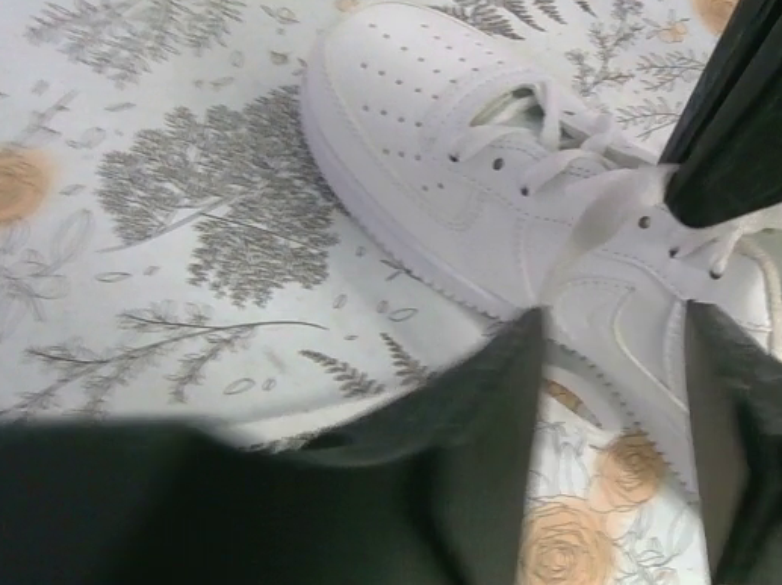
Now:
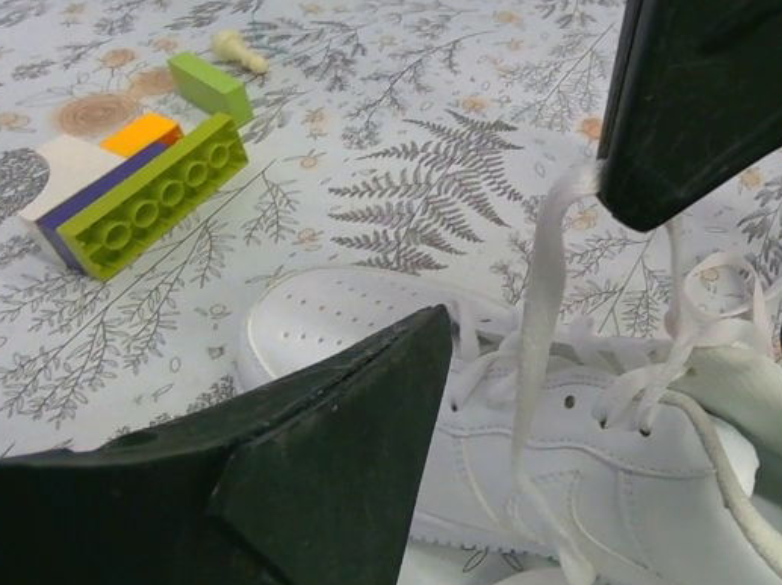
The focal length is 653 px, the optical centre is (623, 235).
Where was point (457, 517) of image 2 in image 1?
[495, 289]
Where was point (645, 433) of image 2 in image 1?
[714, 275]
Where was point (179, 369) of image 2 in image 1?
[240, 65]
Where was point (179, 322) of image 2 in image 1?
[244, 15]
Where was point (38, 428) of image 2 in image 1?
[100, 83]
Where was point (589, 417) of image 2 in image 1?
[660, 243]
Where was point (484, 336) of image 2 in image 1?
[567, 129]
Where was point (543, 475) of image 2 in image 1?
[597, 281]
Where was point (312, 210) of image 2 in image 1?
out of view
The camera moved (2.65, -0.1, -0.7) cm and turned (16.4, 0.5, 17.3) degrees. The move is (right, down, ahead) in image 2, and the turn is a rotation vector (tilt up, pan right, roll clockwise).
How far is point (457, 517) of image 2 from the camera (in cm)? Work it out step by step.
Match in image 1: (495, 289)
Lens distortion: small
Corrected for the turn = (495, 289) rotated by (-16.4, -0.5, -17.3) degrees = (532, 525)
Shift in x = 532 - 457 = 75 px
Pixels from centre = 532 - 623 = -91 px
Depth = (focal length * move right - pixels from centre * move ahead) / shift = (653 * 2.65 - (-91) * (-0.7)) / 75 = (1730.45 - 63.7) / 75 = 1666.75 / 75 = 22.2 cm
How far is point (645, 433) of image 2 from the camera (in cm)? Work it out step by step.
Match in image 1: (714, 275)
Lens distortion: small
Corrected for the turn = (714, 275) rotated by (-16.4, -0.5, -17.3) degrees = (750, 438)
Shift in x = 750 - 645 = 105 px
Pixels from centre = 750 - 623 = 127 px
Depth = (focal length * move right - pixels from centre * move ahead) / shift = (653 * 2.65 - 127 * (-0.7)) / 105 = (1730.45 - (-88.9)) / 105 = 1819.35 / 105 = 17.3 cm
